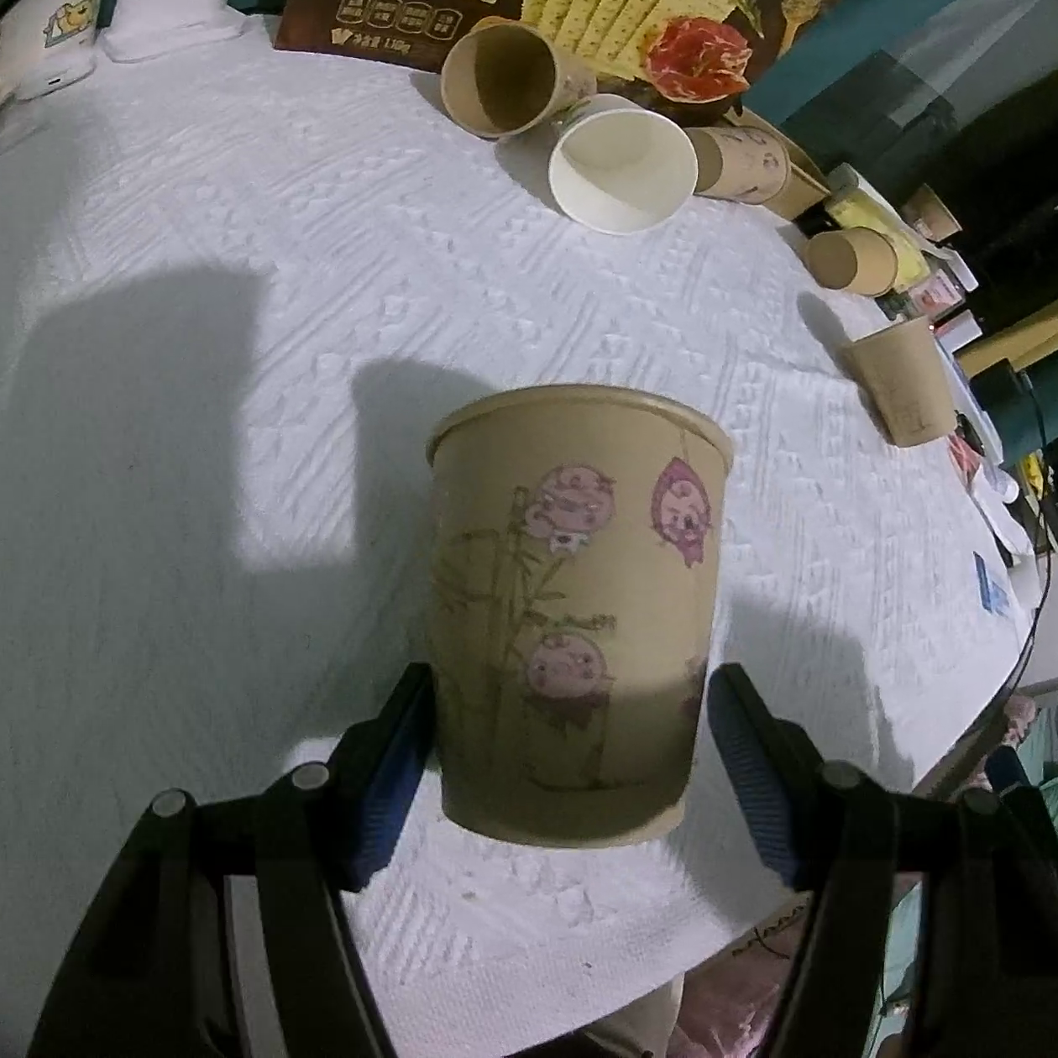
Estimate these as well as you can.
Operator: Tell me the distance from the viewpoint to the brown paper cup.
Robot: 0.086 m
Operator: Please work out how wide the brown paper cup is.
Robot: 0.057 m
